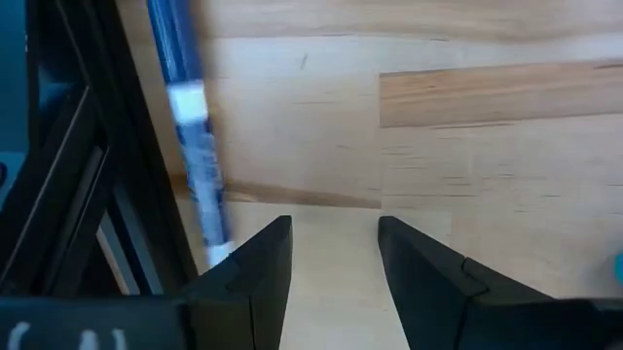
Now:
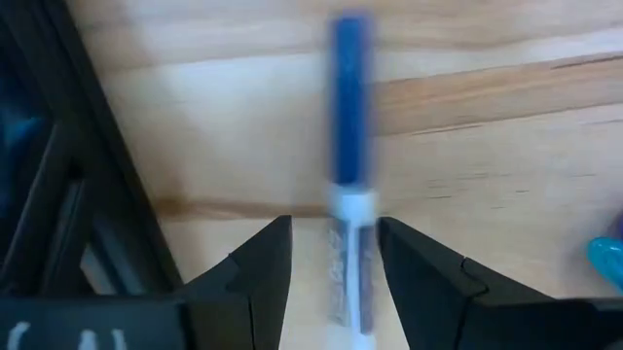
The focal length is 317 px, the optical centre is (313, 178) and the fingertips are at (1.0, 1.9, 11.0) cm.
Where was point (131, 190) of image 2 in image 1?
[153, 166]
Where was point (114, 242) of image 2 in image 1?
[132, 216]
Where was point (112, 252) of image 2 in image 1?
[129, 228]
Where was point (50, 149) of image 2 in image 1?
[75, 112]
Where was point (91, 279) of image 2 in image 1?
[107, 253]
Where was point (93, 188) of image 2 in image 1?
[116, 157]
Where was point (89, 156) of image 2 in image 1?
[115, 124]
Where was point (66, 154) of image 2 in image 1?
[94, 119]
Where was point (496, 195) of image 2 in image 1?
[523, 198]
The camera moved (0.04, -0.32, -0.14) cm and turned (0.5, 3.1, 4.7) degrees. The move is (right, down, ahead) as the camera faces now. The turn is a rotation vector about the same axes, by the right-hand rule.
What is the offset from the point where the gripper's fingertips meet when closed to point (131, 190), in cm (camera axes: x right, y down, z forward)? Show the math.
In image 1: (153, 166)
Lens distortion: small
Without the rotation = (153, 166) rotated by (-0.5, -3.1, -4.7) degrees = (131, 183)
Disparity in y = 183 - 190 = -7 px, too small to triangulate
Estimated depth ≈ 12.4 cm
Right of the camera = (x - centre x) * depth / focal length = (131 - 313) * 12.4 / 317 = -7.1 cm
Down from the camera = (y - centre y) * depth / focal length = (190 - 178) * 12.4 / 317 = 0.5 cm
From the fingertips = (right, down, depth) - fingertips = (-7.1, 0.5, 12.4) - (1.0, 1.9, 11.0) = (-8.1, -1.4, 1.4) cm
If I closed now, would that point be between the fingertips? no
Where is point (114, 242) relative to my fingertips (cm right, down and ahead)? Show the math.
In image 1: (132, 216)
Lens distortion: small
Without the rotation = (132, 216) rotated by (-0.5, -3.1, -4.7) degrees = (112, 236)
Disparity in y = 236 - 242 = -6 px, too small to triangulate
Estimated depth ≈ 11.9 cm
Right of the camera = (x - centre x) * depth / focal length = (114 - 313) * 11.9 / 317 = -7.5 cm
Down from the camera = (y - centre y) * depth / focal length = (242 - 178) * 11.9 / 317 = 2.4 cm
From the fingertips = (right, down, depth) - fingertips = (-7.5, 2.4, 11.9) - (1.0, 1.9, 11.0) = (-8.5, 0.5, 0.9) cm
If I closed now, would that point be between the fingertips? no
